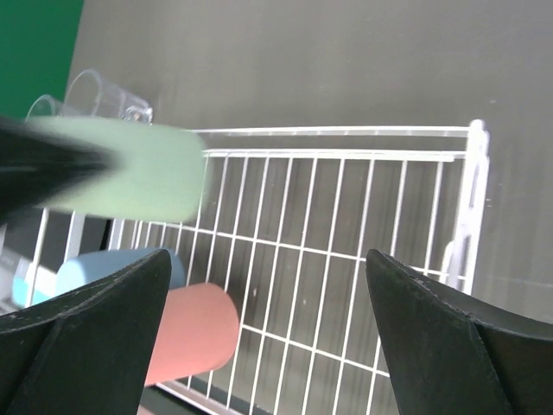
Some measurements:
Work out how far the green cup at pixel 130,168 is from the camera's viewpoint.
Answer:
Approximately 21.2 centimeters
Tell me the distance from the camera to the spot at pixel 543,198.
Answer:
Approximately 25.6 centimeters
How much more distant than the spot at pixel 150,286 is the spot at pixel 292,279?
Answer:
Approximately 23.4 centimeters
